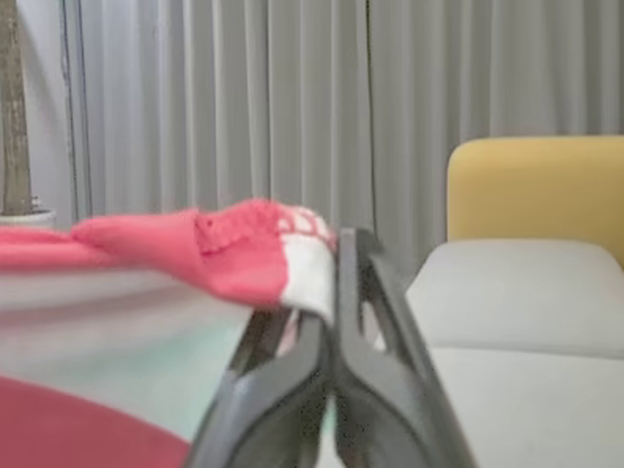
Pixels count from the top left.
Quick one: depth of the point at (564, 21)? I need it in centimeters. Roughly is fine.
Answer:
About 321 centimeters
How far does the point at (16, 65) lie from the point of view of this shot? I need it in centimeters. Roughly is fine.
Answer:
About 326 centimeters
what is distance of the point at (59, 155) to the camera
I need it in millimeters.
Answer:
About 3839 millimeters
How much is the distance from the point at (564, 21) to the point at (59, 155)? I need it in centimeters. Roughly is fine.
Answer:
About 245 centimeters
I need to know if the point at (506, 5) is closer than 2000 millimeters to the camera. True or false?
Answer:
False
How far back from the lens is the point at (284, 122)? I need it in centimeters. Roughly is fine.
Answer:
About 363 centimeters
